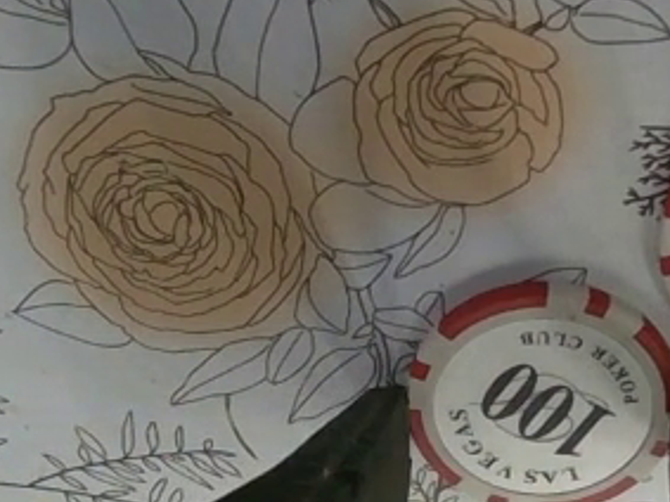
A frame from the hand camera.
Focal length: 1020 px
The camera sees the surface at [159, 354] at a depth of 15.4 centimetres.
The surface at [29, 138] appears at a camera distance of 14.1 centimetres.
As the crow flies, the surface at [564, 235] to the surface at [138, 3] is 6.0 centimetres.
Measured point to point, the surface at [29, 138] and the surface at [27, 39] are 1.3 centimetres apart.
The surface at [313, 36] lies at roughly 12.7 centimetres from the camera.
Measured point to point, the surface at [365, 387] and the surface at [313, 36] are 5.2 centimetres apart.
